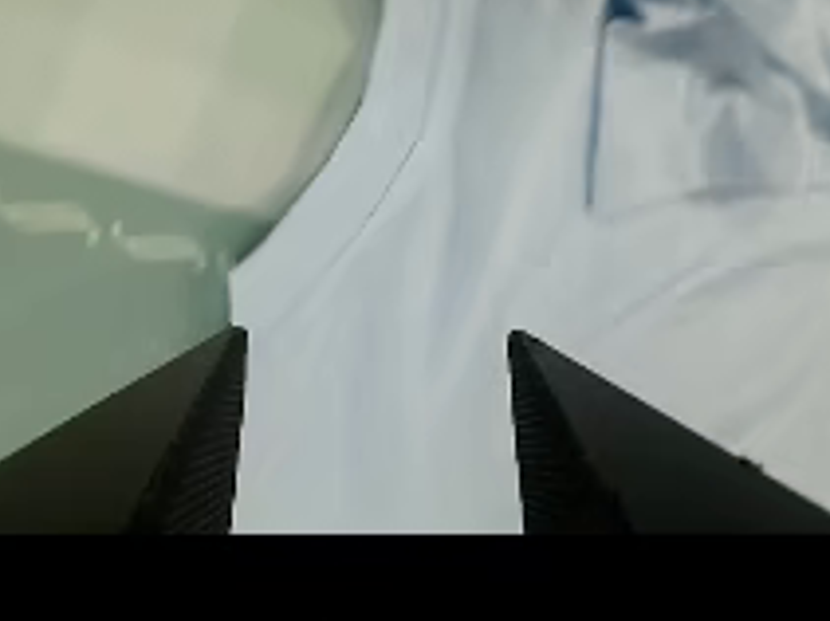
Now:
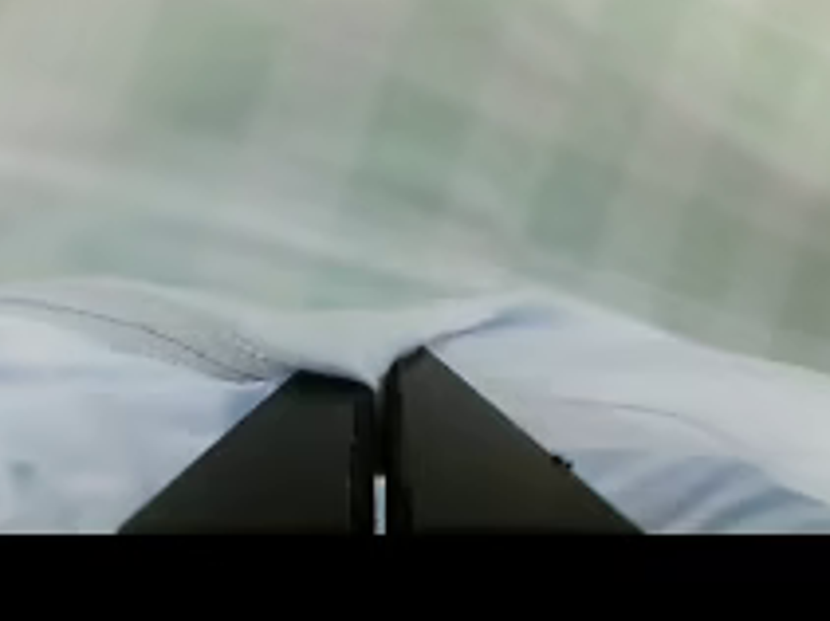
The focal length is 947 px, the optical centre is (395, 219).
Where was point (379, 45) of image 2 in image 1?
out of view
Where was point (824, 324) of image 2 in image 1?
out of view
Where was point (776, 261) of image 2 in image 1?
out of view
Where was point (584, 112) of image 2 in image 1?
out of view
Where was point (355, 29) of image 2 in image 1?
out of view
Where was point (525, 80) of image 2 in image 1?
out of view
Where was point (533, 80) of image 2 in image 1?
out of view
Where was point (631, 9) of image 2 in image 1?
out of view
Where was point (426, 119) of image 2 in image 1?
out of view
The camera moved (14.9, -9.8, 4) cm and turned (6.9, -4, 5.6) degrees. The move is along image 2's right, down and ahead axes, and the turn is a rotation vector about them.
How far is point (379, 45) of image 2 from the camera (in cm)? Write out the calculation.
Same point in image 1: out of view, so can't triangulate
Depth by eye ≈ 31.8 cm
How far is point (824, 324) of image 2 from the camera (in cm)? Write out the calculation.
Same point in image 1: out of view, so can't triangulate
Depth by eye ≈ 45.3 cm
